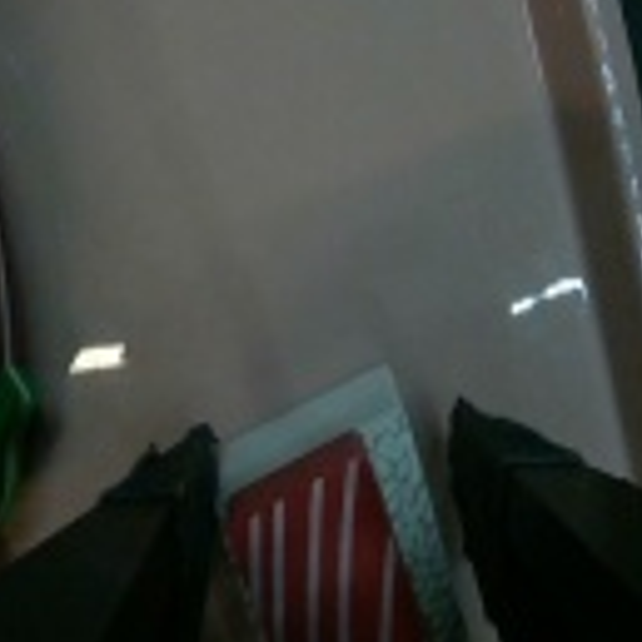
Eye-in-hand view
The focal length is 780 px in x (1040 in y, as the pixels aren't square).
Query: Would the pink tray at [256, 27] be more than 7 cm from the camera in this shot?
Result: yes
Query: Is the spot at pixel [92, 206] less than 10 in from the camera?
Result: yes
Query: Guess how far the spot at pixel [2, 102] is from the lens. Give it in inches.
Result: 6 in
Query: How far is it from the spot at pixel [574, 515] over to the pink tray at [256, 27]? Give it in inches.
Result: 4 in
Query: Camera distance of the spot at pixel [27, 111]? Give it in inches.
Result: 6 in
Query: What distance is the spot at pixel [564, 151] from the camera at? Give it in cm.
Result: 16 cm
